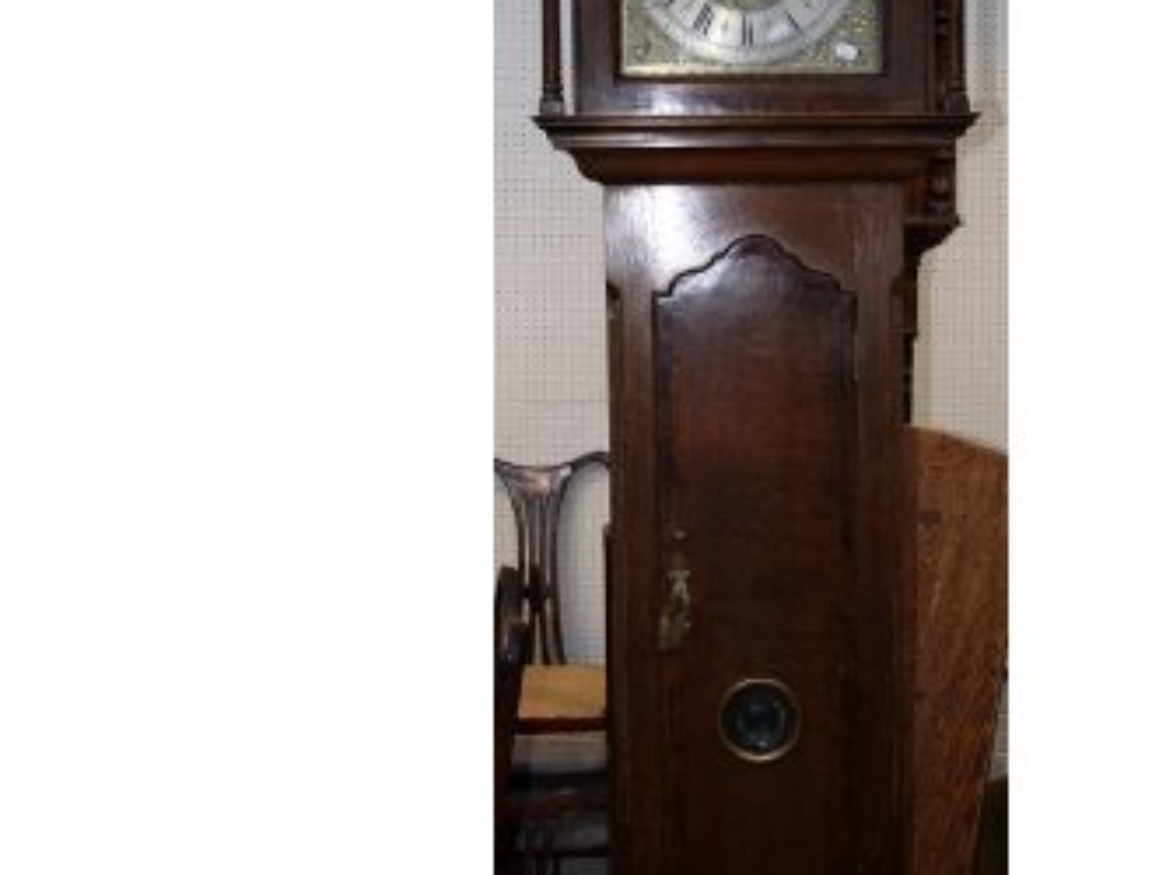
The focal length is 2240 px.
Question: If I drew a straight line from point x=779, y=411 to the chair in background at pixel x=544, y=540, how long would it be in cm? Return JSON.
Answer: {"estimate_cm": 129}

Question: If I drew a straight line from point x=940, y=19 to point x=975, y=719, how long would it be in cm? Return JSON.
Answer: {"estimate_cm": 118}

Question: How far into the scene is point x=779, y=411, counting from the camera in cm? Return JSON.
Answer: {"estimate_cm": 376}

Question: Give the depth of the chair in background at pixel x=544, y=540 relative to the camera. (in cm) Return JSON.
Answer: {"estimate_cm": 490}

Question: How far off is point x=975, y=719 from whoever took this picture in cm? Return JSON.
Answer: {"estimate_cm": 380}

Question: How far does point x=989, y=603 lie from the point of view of this shot in cm? Return JSON.
Answer: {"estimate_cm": 378}

Question: Work out how far point x=940, y=19 is from the camera's viewpoint. (in cm) Return JSON.
Answer: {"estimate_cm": 372}

